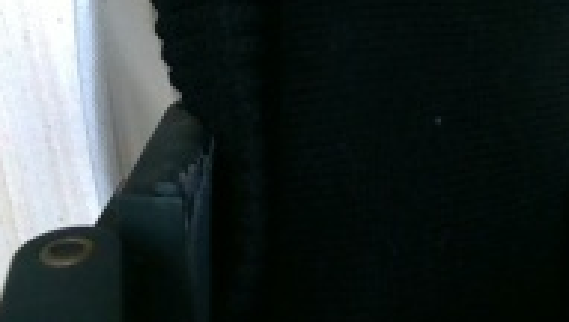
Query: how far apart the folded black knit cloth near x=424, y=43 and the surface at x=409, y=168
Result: About 1.4 centimeters.
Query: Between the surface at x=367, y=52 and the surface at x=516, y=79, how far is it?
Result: About 1.7 centimeters.
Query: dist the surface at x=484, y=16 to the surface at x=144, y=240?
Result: About 4.5 centimeters.
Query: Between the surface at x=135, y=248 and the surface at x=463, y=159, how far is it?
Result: About 3.8 centimeters.
